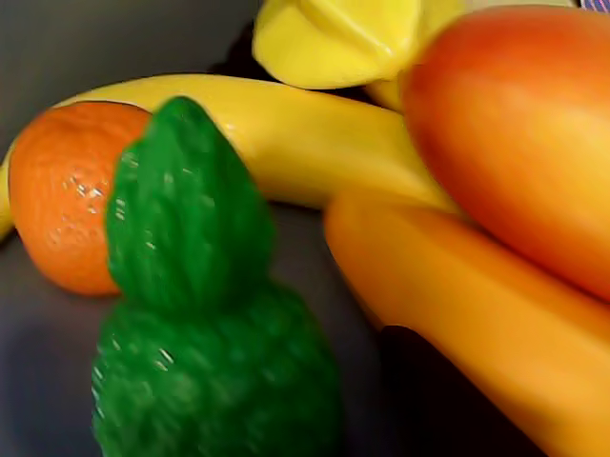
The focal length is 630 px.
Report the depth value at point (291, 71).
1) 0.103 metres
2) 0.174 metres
2)
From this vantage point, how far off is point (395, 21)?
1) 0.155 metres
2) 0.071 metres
1)
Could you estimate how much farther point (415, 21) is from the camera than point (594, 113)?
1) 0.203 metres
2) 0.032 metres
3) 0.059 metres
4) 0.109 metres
3)
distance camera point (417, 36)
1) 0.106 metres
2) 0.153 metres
2)
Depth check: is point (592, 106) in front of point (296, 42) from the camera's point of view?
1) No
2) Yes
2)
